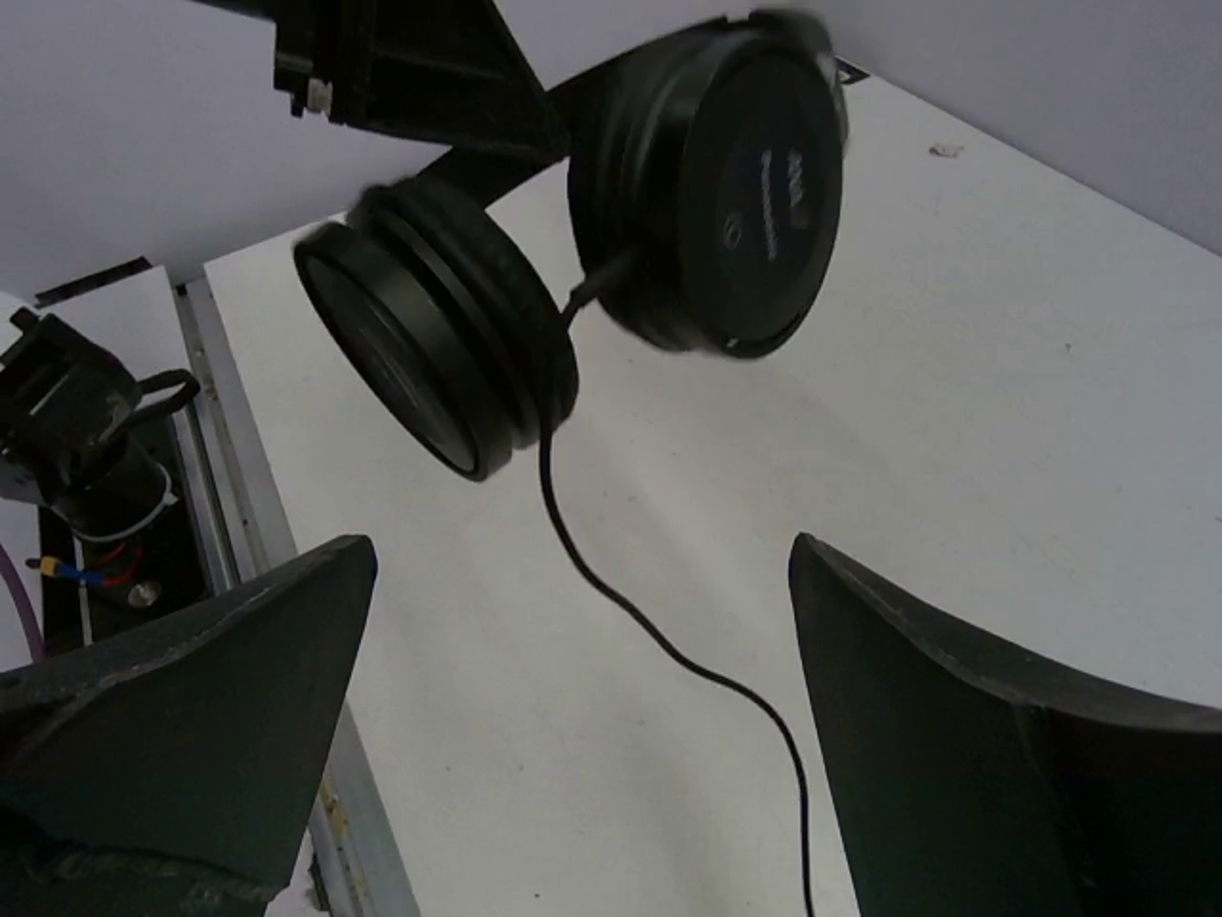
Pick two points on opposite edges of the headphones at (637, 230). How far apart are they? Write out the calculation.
Actual span ≈ 13.0 cm
Edges: (352, 362), (846, 134)
Span in the image = sqrt((846 - 352)^2 + (362 - 134)^2) = 544 px
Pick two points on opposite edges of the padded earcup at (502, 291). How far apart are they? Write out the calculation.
Actual span ≈ 5.8 cm
Edges: (419, 176), (575, 391)
Span in the image = sqrt((575 - 419)^2 + (391 - 176)^2) = 266 px
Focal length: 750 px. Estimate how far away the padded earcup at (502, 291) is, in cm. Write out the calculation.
Depth = focal length * actual span / span in the image = 750 * 5.8 / 266 = 16.4 cm
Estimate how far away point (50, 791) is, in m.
0.063
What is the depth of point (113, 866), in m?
0.073
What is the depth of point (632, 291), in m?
0.161
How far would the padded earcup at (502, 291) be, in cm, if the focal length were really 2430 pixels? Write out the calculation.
Depth = focal length * actual span / span in the image = 2430 * 5.8 / 266 = 53.0 cm
